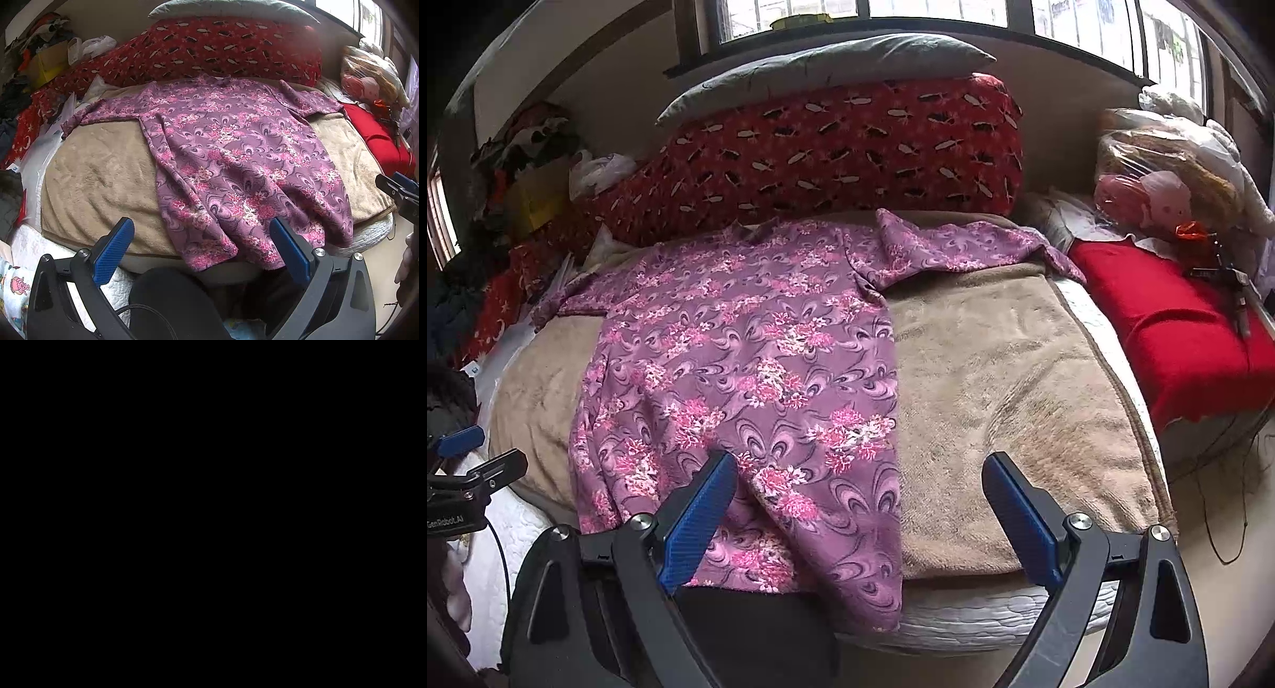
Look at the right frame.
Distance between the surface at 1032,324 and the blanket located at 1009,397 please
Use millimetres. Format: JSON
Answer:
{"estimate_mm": 105}
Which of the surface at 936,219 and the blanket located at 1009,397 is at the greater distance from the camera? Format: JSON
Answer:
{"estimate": "surface at 936,219"}
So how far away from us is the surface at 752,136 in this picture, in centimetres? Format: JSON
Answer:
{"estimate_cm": 51.7}
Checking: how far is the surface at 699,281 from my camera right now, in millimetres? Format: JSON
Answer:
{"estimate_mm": 423}
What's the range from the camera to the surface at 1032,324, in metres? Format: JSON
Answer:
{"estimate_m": 0.311}
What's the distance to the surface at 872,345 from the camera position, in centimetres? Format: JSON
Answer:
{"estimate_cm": 31.6}
